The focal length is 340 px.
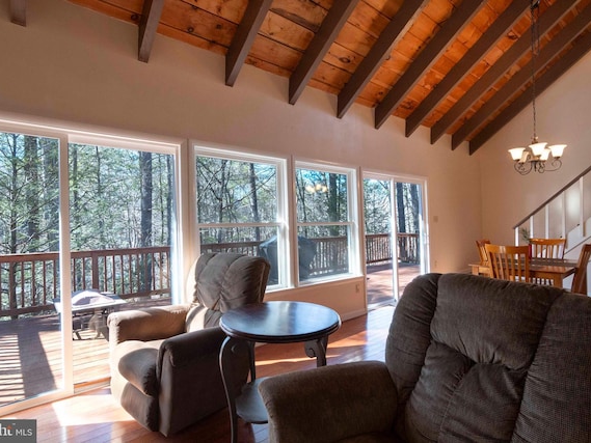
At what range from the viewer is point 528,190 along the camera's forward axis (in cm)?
642

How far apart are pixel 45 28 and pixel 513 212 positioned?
24.4 ft

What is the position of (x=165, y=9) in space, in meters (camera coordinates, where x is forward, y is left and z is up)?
(2.79, 1.06, 1.73)

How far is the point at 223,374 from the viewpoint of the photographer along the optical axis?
1.81 metres

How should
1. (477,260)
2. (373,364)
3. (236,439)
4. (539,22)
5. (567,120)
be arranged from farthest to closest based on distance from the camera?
(477,260), (567,120), (539,22), (236,439), (373,364)

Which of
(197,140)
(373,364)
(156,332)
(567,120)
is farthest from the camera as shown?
(567,120)

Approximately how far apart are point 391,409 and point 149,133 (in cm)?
266

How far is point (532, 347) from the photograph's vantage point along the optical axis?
3.53 feet

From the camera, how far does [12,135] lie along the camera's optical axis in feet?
7.90

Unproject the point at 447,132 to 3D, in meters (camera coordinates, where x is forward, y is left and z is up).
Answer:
(6.31, -2.81, 1.65)

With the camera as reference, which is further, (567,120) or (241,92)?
(567,120)

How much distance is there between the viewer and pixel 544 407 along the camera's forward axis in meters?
0.98

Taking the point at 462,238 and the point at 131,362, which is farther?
the point at 462,238

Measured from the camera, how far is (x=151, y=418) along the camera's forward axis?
6.60 feet

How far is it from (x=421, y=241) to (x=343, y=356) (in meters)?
3.23

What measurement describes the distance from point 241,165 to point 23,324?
2250mm

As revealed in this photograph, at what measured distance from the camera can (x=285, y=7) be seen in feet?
10.3

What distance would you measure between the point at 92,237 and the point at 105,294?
0.49m

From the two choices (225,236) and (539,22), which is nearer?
(225,236)

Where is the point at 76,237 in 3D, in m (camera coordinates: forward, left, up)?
(2.65, 1.69, -0.12)

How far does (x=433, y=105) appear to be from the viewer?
4.92 meters

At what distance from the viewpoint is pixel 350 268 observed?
4.68m

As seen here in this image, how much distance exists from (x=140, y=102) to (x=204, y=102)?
587 millimetres
